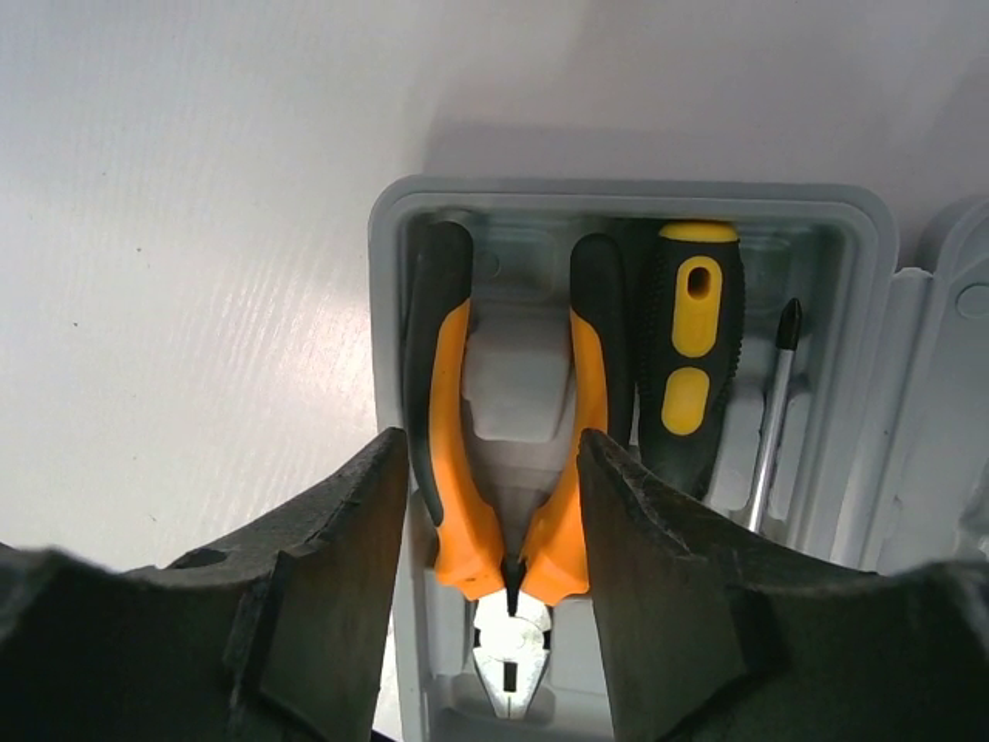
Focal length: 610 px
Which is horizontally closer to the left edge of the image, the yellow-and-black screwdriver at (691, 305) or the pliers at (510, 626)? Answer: the pliers
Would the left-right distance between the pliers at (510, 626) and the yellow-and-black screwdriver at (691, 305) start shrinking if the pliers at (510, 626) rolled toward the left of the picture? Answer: no
